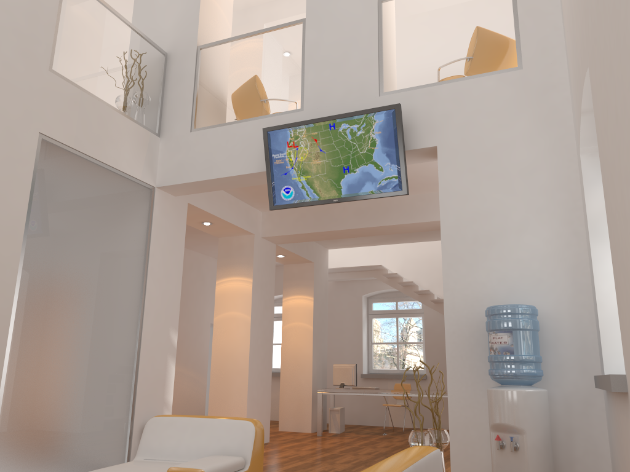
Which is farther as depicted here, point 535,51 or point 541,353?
point 535,51

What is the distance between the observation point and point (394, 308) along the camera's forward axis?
13420mm

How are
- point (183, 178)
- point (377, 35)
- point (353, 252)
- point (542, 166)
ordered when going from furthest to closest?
point (353, 252), point (183, 178), point (377, 35), point (542, 166)

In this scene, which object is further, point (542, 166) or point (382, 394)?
point (382, 394)

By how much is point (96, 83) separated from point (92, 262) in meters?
1.79

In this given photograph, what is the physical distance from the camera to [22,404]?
14.5ft

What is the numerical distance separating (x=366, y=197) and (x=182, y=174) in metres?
2.22

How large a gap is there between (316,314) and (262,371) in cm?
223

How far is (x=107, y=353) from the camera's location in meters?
5.30

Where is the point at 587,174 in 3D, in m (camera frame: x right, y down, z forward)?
(2.03, -0.46, 4.06)

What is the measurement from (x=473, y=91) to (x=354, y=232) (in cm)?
337

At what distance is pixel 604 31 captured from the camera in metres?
2.23

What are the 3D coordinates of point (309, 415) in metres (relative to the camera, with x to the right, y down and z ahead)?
(-0.10, 3.12, 9.47)

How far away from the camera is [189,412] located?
10.6 m

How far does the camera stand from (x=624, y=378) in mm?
2549

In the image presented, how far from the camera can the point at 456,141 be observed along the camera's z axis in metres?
4.85

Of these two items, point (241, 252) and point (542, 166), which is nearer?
point (542, 166)

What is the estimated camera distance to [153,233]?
6038mm

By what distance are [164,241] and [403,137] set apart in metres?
2.98

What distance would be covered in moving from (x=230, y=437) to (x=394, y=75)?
11.7 ft

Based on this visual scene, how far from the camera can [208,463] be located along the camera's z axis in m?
3.37

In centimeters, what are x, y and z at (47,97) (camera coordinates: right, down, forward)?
(-239, -124, 487)

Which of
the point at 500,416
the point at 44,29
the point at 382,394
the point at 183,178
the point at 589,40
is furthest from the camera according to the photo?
the point at 382,394
